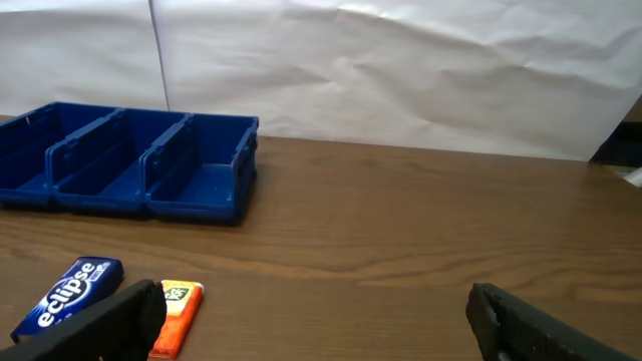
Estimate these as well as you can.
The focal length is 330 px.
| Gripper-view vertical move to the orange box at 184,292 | Down. |
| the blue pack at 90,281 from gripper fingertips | 0.259 metres. |
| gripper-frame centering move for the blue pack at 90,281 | Left: 0.191 metres, down: 0.125 metres. |
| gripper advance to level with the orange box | 0.125 metres. |
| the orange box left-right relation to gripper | Left. |
